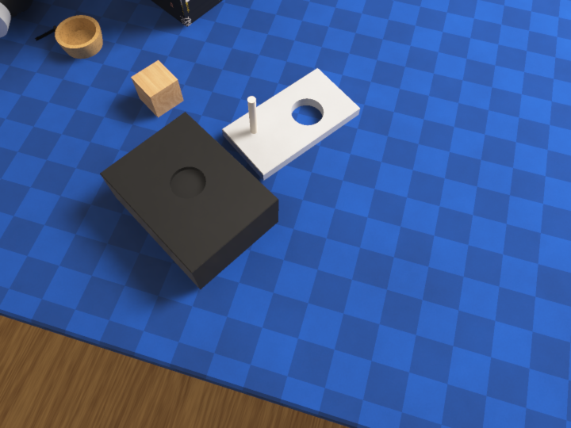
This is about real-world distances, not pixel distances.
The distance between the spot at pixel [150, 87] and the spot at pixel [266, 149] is 96 mm.
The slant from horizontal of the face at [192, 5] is 90 deg.
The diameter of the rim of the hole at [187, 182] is 23 mm.
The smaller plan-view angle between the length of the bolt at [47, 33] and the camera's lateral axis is 40 deg.
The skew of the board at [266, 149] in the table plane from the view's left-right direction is 39 deg.
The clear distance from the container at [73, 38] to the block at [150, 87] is 58 mm.
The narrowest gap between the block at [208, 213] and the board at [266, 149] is 15 mm.
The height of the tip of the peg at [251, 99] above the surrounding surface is 37 mm.
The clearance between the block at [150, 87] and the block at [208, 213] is 34 mm.
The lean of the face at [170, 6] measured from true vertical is 0 deg.
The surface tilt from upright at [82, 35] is 90 deg.
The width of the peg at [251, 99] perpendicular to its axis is 6 mm.
